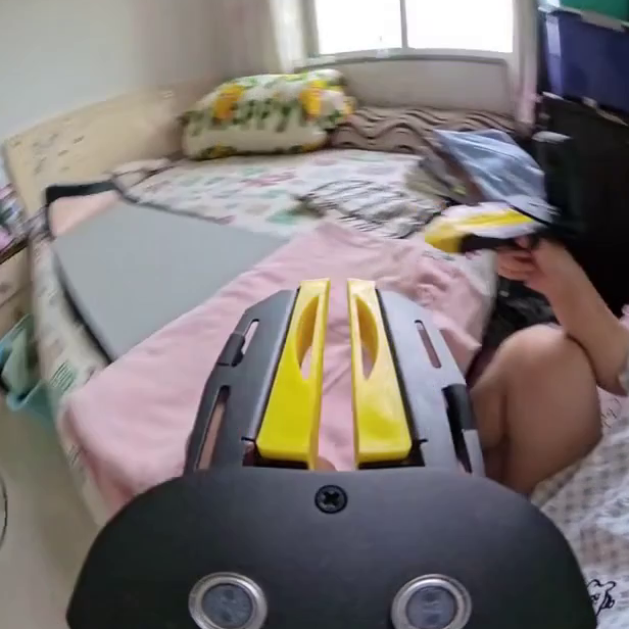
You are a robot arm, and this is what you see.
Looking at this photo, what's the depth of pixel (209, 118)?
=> 1.6 meters.
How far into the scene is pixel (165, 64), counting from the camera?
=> 1.7 meters.
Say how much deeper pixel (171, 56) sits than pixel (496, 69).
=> 0.6 meters.
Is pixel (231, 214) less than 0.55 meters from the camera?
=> No.
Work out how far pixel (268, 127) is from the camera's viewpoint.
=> 1.5 meters.
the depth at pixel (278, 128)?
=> 1.5 meters.
